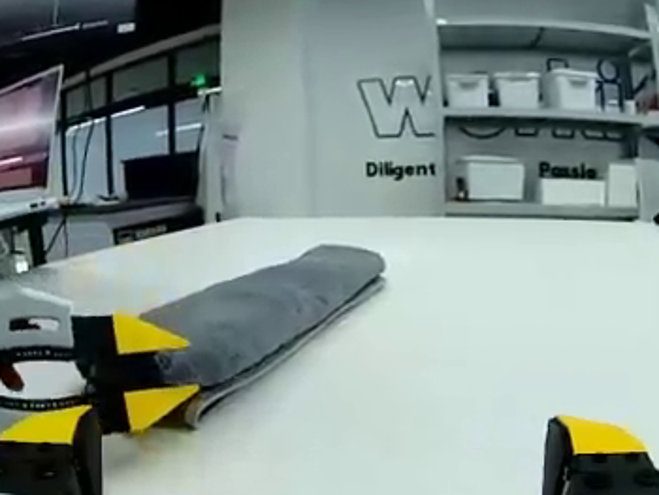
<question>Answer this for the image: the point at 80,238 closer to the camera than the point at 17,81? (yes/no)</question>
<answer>No</answer>
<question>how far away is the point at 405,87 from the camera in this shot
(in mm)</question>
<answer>2767 mm</answer>
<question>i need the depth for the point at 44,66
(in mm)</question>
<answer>558 mm</answer>
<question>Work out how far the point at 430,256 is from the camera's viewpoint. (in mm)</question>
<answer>663 mm</answer>
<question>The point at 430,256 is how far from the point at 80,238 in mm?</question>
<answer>2514 mm</answer>
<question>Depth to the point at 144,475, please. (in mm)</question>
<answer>160 mm</answer>
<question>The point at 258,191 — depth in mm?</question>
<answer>3001 mm</answer>
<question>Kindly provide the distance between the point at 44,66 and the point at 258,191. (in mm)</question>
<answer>2445 mm</answer>
